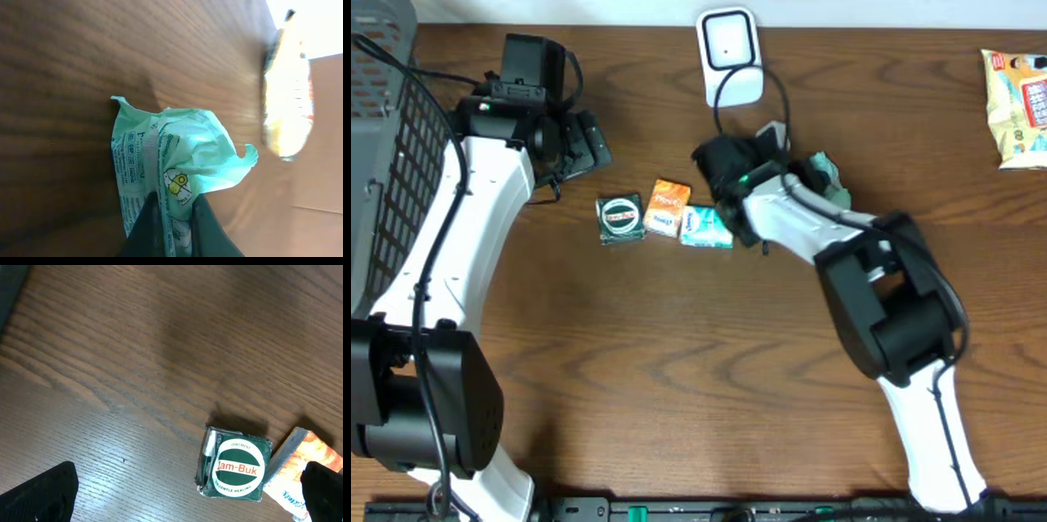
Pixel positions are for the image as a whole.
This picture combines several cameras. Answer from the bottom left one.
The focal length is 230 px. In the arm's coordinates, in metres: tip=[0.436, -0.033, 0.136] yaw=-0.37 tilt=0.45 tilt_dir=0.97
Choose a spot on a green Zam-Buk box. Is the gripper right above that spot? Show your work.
Green Zam-Buk box: pixel (238, 467)
Spot straight below the gripper: (170, 424)
Offset right in the image ≈ 0.061 m
Offset up in the image ≈ -0.036 m
Image right, in the arm's axes = (cos(yaw), sin(yaw)) = (cos(-0.37), sin(-0.37)) = (0.932, -0.362)
Image up, in the arm's axes = (-sin(yaw), cos(yaw)) = (0.362, 0.932)
Move = offset right · image right + offset up · image up = 0.061 · (0.932, -0.362) + (-0.036) · (0.362, 0.932) = (0.044, -0.056) m
New position = tip + move = (0.436, -0.033) + (0.044, -0.056) = (0.480, -0.089) m
Length of the move = √(0.044² + (-0.056)²) = 0.071 m
Lined up (within 0.02 m)? 0.071 ≥ 0.02, so no
